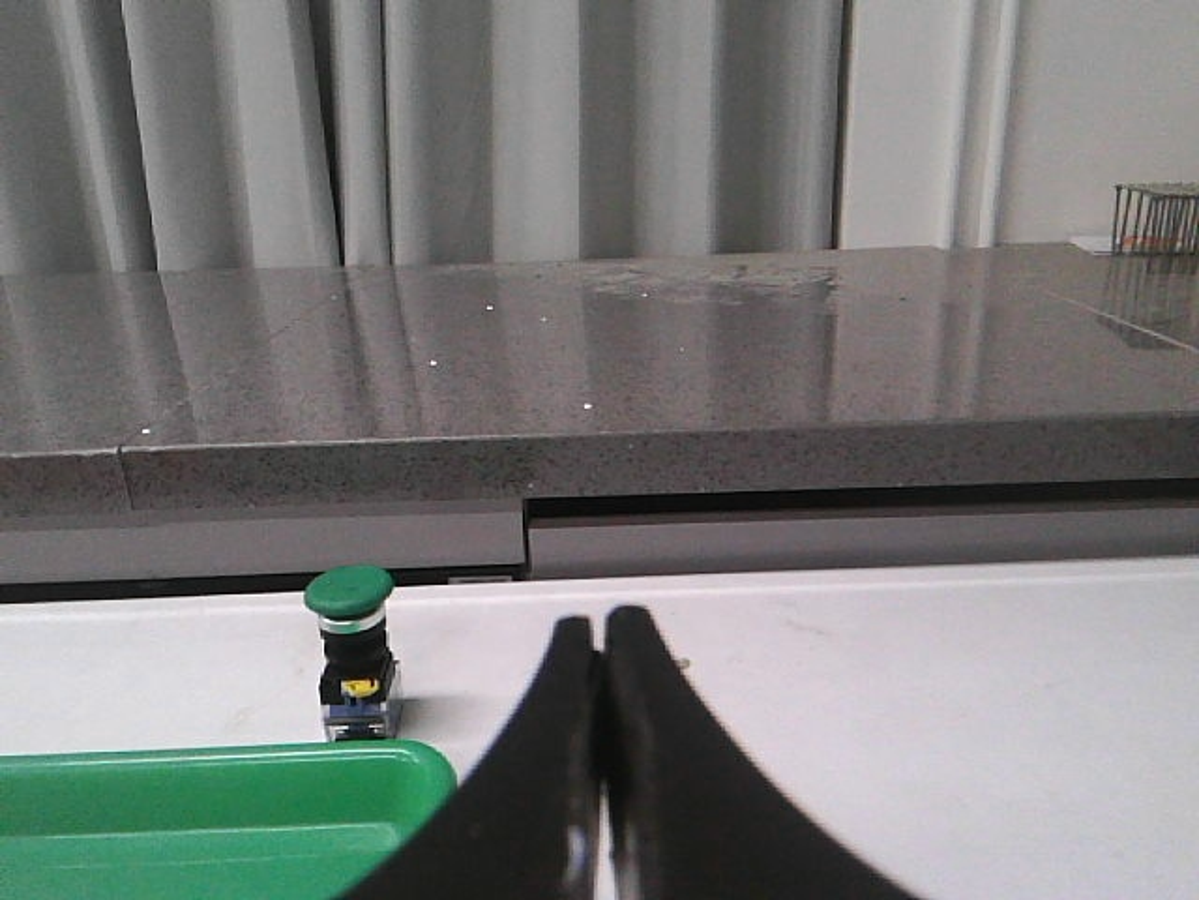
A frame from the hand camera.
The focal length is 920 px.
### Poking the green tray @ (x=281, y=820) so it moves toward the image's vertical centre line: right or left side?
Left

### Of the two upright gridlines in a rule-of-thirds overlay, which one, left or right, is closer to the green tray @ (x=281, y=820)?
Left

